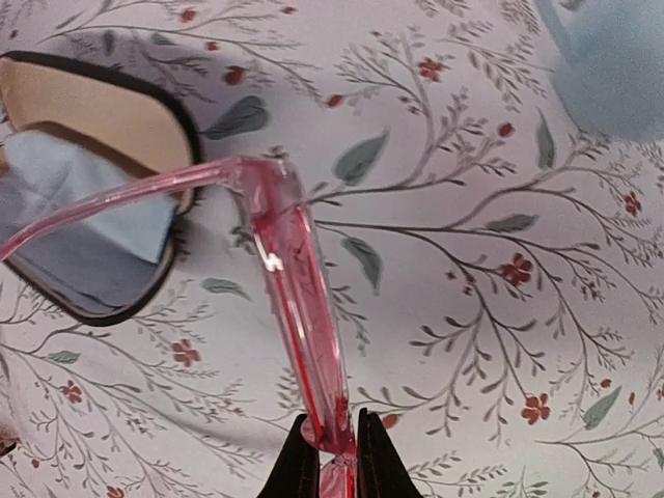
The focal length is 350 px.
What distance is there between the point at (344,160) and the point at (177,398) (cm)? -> 14.1
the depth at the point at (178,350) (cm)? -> 15.5
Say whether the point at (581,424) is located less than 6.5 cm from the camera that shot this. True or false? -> False.
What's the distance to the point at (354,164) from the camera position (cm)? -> 15.5
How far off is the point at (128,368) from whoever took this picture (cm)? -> 15.5
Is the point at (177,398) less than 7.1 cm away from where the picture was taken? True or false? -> False.
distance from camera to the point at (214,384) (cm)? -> 15.4
